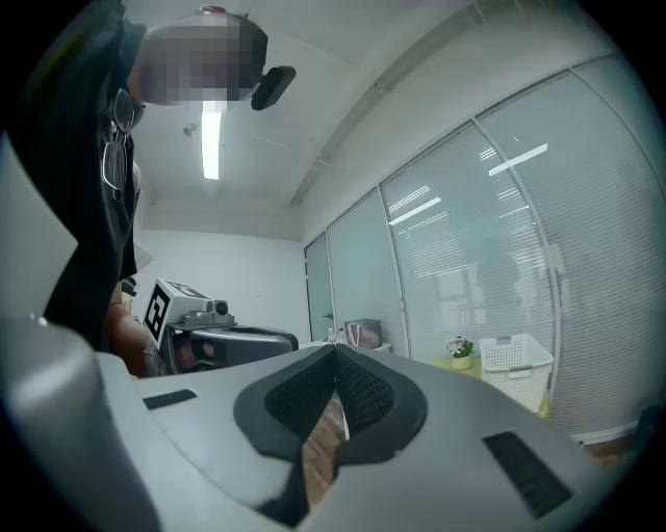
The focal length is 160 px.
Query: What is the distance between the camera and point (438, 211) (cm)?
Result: 101.7cm
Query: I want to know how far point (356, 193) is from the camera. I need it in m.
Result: 1.769m
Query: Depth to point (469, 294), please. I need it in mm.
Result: 835mm
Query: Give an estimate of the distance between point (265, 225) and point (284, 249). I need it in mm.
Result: 600mm
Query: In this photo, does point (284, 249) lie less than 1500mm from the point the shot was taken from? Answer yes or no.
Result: no
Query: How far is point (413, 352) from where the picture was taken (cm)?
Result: 114.5cm
